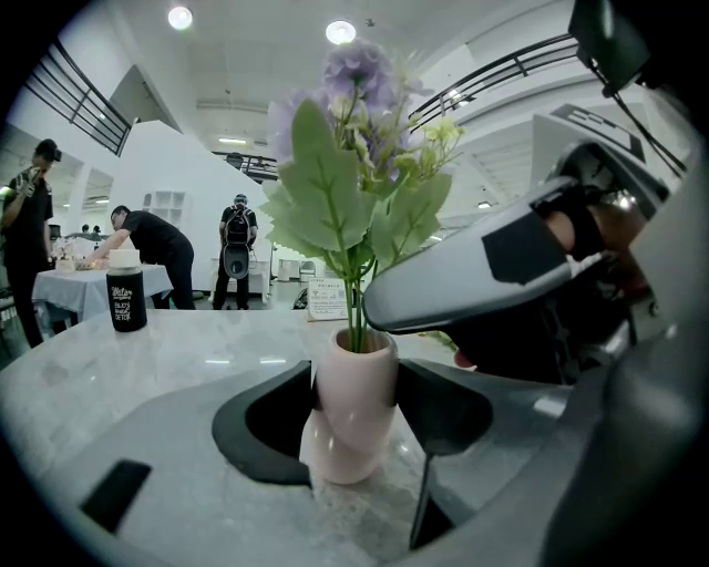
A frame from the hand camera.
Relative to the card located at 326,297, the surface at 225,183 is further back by 2.00 m.
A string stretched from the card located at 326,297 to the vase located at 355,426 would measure 0.39 m.
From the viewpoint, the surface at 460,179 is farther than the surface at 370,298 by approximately 2.40 m.
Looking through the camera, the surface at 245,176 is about 2.68 m away.
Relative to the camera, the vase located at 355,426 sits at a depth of 0.07 m.
